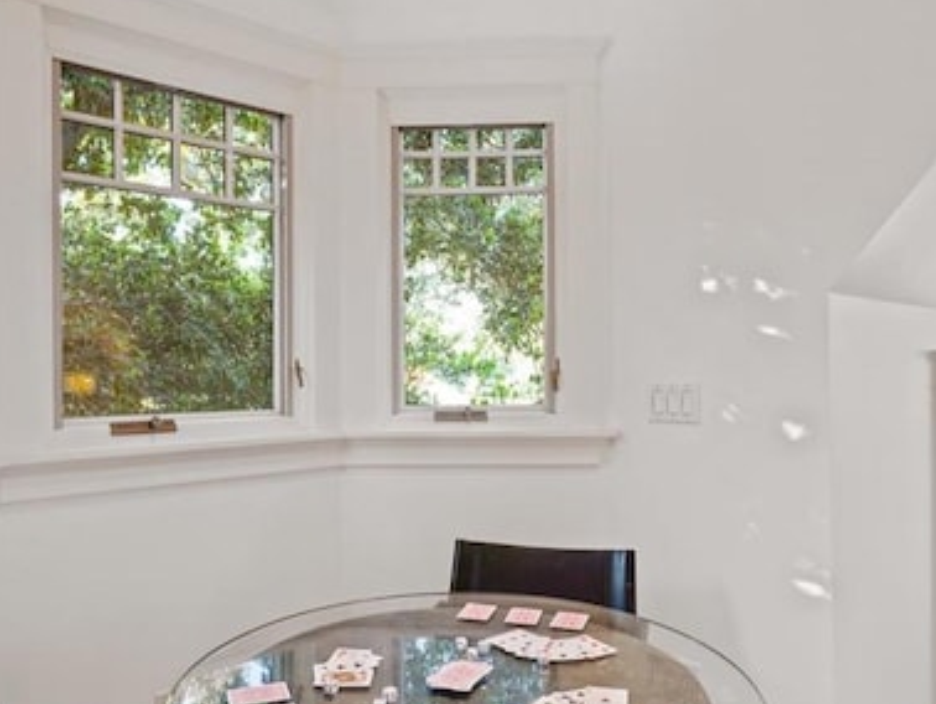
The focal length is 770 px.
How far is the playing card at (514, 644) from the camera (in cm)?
157.7
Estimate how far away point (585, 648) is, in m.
1.538
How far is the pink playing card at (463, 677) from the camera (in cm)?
142.4
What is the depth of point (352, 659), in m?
1.528
